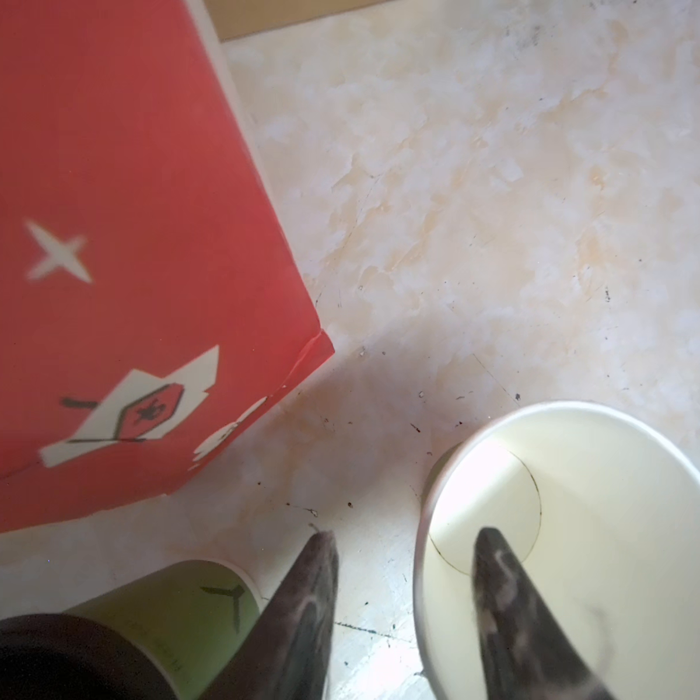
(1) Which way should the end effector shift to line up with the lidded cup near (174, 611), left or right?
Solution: left
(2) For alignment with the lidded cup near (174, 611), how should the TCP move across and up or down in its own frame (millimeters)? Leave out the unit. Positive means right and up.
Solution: (-74, -47)
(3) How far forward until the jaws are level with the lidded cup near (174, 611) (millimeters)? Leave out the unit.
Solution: 17
